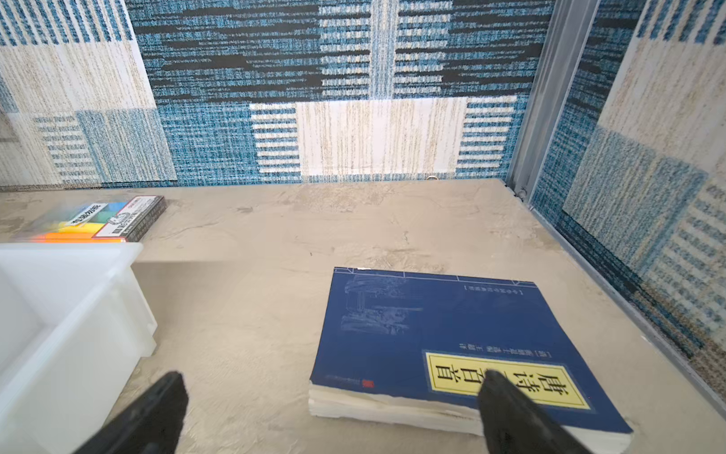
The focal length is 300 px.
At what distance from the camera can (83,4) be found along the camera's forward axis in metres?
0.35

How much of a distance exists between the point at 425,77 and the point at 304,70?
0.17m

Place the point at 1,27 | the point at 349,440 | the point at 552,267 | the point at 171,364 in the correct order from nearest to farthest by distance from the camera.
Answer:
the point at 349,440 < the point at 171,364 < the point at 552,267 < the point at 1,27

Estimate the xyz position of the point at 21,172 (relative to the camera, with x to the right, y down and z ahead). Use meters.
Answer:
(-0.577, -0.086, 0.451)

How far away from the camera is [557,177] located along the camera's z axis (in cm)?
46.0

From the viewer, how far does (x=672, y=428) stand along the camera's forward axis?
21.6 centimetres

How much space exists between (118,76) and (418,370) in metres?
0.52

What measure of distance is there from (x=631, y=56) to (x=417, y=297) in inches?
12.98

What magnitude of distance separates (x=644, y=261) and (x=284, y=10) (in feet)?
1.62

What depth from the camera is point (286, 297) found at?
0.919 ft

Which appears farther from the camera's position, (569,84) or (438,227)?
(569,84)

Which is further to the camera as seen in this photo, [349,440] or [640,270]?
[640,270]

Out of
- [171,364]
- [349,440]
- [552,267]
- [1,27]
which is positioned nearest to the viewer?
[349,440]

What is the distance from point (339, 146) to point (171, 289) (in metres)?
0.30

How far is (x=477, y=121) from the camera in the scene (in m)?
0.48

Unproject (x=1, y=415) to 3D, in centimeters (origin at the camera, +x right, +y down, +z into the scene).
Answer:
(-15.7, 7.7, 11.7)

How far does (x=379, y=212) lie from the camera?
40.3 centimetres

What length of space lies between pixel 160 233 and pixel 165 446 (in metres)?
0.34

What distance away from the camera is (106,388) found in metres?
0.18

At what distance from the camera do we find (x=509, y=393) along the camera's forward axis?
8.7 centimetres

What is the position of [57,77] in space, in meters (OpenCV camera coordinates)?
(-0.444, -0.203, 0.391)

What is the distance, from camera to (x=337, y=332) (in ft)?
0.78

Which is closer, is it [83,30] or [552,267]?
[552,267]
